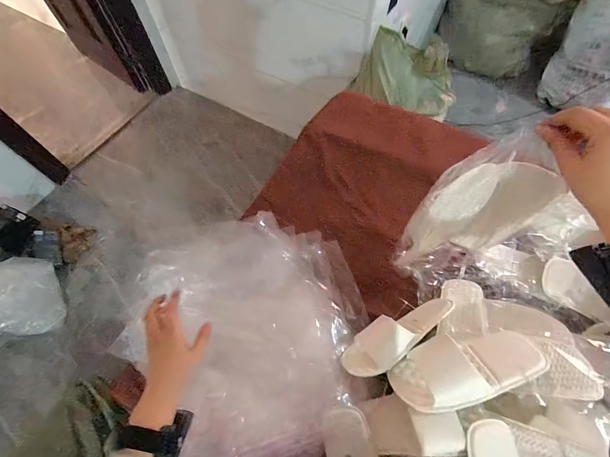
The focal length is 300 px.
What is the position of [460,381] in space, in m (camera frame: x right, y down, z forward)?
(0.248, 0.243, 0.480)

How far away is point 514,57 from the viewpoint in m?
1.961

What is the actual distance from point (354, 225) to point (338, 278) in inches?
5.61

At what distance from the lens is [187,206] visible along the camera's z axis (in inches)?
77.91

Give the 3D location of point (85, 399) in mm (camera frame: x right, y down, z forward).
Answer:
(-773, 602, 1064)

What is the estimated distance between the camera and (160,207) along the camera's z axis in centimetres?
191.1

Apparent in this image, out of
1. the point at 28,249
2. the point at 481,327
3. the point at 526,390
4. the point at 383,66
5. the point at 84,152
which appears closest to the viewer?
the point at 526,390

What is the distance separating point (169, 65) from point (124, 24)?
33.9 centimetres

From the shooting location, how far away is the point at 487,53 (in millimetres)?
2046

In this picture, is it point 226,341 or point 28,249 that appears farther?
point 28,249

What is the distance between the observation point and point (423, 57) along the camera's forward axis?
44.84 inches

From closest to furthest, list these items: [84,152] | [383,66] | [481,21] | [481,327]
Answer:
[481,327], [383,66], [84,152], [481,21]

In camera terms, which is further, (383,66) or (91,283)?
(91,283)

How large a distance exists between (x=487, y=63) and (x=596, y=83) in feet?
2.017

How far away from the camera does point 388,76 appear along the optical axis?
1.103 metres

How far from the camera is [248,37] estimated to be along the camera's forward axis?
5.681 feet

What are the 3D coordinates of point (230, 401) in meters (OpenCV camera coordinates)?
(-0.129, 0.303, 0.527)

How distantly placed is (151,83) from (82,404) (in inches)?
78.51

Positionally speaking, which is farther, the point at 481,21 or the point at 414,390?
the point at 481,21

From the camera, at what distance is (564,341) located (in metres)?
0.538

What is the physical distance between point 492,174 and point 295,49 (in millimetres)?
1261

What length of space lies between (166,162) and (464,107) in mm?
2194

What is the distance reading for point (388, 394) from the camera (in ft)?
1.762
